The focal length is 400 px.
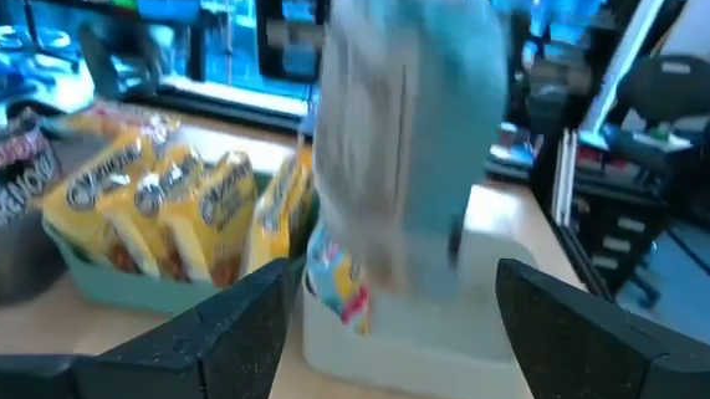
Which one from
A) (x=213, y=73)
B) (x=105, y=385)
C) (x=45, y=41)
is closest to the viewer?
(x=105, y=385)

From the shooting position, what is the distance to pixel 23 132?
1.126ft

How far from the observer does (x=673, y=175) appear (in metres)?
0.68

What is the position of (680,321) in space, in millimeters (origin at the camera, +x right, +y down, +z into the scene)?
(1431, 536, 1742)

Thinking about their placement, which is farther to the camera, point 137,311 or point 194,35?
point 194,35

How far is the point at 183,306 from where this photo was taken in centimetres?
32.2

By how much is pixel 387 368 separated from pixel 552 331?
24.4 cm

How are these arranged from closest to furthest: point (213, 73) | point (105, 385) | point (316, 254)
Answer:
point (105, 385) < point (316, 254) < point (213, 73)

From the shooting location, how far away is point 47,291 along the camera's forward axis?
1.105 ft

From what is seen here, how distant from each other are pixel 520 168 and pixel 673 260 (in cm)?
213.6

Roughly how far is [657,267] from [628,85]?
972mm

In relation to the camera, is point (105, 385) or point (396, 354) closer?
point (105, 385)

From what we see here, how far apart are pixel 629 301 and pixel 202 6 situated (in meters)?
2.46

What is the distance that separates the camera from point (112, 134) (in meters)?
0.54

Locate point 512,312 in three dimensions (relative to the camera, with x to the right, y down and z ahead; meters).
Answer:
(0.037, 0.027, 0.095)

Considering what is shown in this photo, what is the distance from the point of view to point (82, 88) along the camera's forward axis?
295.4 centimetres

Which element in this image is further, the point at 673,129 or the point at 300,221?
the point at 673,129

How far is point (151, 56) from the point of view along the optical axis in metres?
2.63

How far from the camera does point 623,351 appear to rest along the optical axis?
0.199ft

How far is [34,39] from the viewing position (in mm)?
3315

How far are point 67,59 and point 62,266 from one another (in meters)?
3.77

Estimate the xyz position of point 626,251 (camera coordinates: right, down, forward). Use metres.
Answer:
(0.489, 0.094, 0.718)

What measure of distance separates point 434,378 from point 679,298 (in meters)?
2.21
